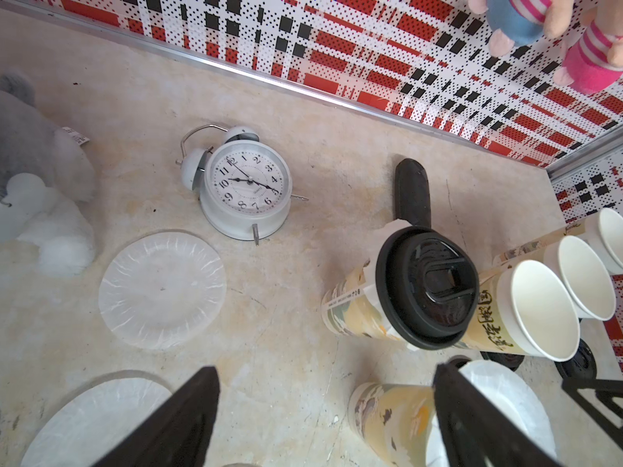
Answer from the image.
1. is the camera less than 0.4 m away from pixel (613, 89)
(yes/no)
No.
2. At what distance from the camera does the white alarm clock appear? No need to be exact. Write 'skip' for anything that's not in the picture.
0.33 m.
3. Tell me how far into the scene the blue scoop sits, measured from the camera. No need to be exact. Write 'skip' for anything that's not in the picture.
skip
